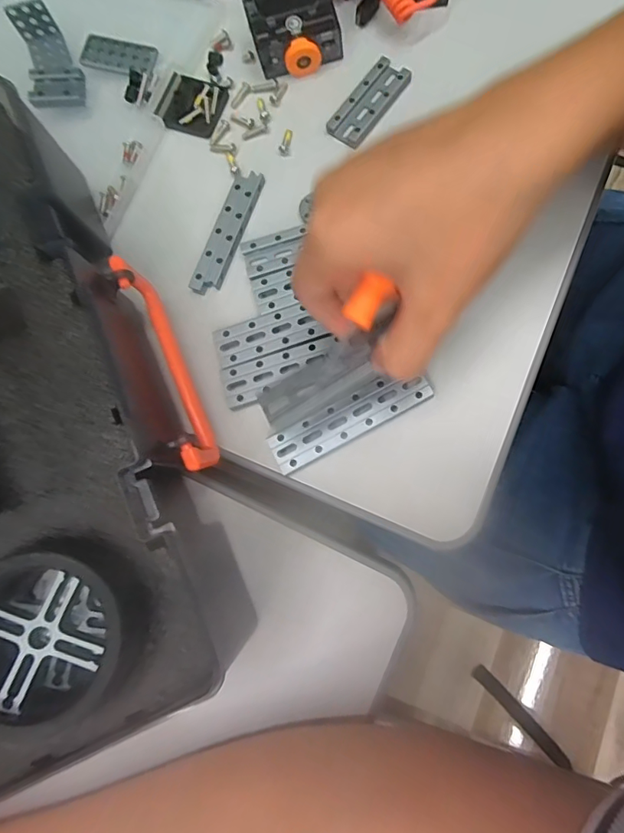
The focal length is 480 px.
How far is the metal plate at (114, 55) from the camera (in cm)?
32.6
